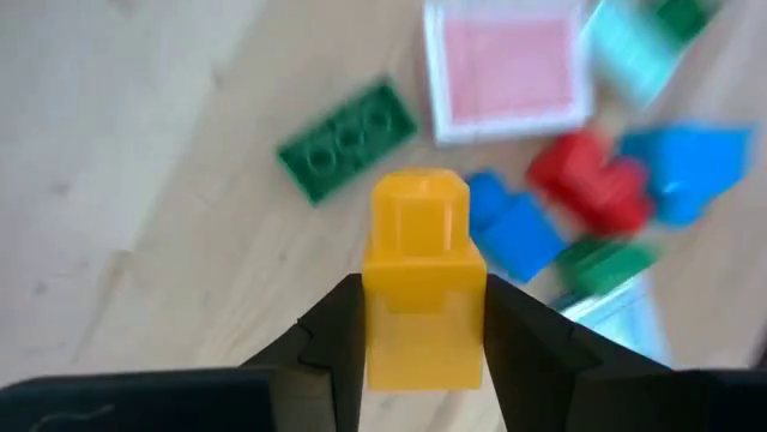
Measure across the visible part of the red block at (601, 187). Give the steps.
Physical span ≈ 6.8 cm
Opposite edges: (551, 143), (644, 225)
Span in the image = √((644 − 551)² + (225 − 143)²) = 124 px
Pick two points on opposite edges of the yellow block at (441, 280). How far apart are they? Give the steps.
Physical span ≈ 3.0 cm
Opposite edges: (362, 280), (485, 280)
Span in the image = 485 − 362 = 123 px
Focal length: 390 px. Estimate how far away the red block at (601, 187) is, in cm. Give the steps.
Depth = focal length × physical span / span in the image = 390 × 6.8 / 124 = 21.4 cm
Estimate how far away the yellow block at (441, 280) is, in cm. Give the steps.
Depth = focal length × physical span / span in the image = 390 × 3.0 / 123 = 9.5 cm
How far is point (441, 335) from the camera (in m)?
0.100
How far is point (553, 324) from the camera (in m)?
0.073
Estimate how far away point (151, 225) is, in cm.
18.0
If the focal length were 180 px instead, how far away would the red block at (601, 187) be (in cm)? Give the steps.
Depth = focal length × physical span / span in the image = 180 × 6.8 / 124 = 9.9 cm
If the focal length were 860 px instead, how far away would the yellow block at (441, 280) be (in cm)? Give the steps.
Depth = focal length × physical span / span in the image = 860 × 3.0 / 123 = 21.0 cm
